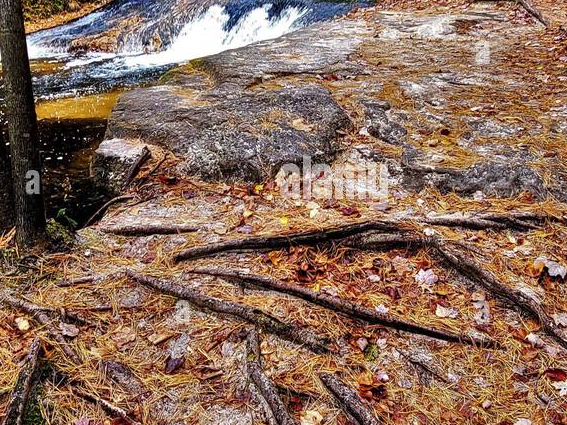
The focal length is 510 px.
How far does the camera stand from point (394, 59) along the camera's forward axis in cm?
724

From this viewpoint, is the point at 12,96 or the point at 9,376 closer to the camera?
the point at 9,376

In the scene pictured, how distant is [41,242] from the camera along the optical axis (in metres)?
3.67

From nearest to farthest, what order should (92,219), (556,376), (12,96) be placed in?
(556,376), (12,96), (92,219)

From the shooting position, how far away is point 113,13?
55.1ft

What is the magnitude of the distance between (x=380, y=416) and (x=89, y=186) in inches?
148

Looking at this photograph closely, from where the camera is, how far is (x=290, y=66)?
7070 millimetres

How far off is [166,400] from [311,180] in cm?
236

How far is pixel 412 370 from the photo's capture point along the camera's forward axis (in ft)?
8.28

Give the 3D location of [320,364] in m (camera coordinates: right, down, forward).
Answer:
(0.21, 0.79, 2.60)

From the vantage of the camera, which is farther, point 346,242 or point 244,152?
point 244,152

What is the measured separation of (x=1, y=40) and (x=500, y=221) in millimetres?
3340

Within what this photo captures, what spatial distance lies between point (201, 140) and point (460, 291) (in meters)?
2.89

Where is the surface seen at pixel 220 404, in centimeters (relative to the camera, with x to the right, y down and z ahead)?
(-29, 92, 245)

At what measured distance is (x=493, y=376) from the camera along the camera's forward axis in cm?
243

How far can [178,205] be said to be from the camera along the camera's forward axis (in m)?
4.27

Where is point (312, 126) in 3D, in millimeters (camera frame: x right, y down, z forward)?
(310, -814, 4925)

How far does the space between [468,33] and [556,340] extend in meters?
7.12

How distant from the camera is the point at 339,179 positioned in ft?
14.2

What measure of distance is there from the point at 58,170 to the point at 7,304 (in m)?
2.83

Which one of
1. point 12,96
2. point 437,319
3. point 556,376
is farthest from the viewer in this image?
point 12,96

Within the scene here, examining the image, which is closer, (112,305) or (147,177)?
(112,305)

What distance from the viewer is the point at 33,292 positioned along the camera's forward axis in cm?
325
